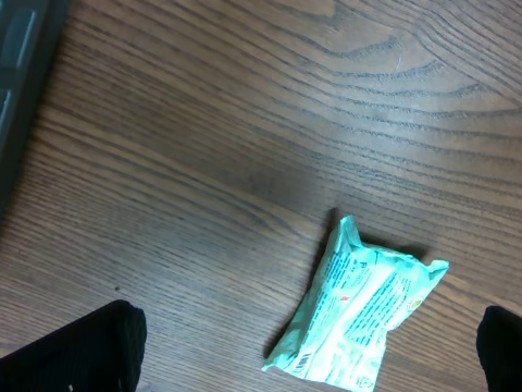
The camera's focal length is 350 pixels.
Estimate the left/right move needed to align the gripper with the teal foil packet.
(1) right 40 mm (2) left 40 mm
(1)
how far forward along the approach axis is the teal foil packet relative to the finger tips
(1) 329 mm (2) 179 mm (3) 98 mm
(3)
